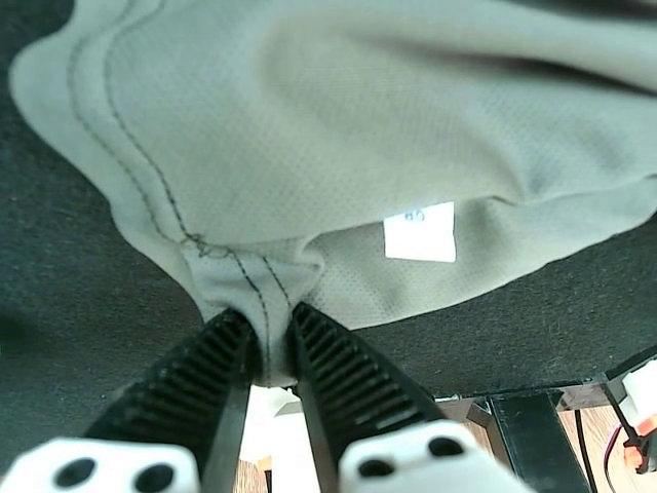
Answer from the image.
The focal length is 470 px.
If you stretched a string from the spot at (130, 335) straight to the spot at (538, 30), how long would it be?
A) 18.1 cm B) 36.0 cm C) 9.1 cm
A)

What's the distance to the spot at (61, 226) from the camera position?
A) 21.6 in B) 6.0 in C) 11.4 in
B)

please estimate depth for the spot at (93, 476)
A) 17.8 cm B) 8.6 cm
B)

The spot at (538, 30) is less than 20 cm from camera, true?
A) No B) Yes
B)

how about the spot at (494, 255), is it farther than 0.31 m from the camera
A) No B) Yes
A)

